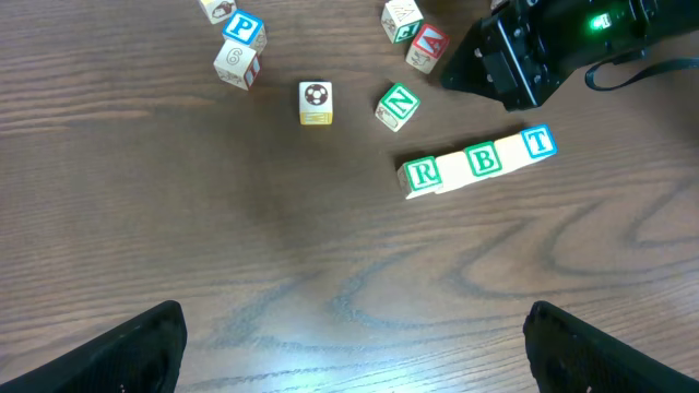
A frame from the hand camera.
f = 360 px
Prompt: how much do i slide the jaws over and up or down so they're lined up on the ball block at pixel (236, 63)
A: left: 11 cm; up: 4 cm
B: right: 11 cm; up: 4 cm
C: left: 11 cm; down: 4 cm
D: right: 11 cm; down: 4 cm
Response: A

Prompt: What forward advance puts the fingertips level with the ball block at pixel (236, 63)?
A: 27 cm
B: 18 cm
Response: A

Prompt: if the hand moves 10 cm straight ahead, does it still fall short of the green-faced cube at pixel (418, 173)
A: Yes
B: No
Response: A

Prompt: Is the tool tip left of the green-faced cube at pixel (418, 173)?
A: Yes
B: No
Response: A

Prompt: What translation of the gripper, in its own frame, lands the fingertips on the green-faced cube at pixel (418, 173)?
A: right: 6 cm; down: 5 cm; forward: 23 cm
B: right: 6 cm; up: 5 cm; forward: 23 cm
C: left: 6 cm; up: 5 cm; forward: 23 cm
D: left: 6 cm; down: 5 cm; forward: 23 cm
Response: A

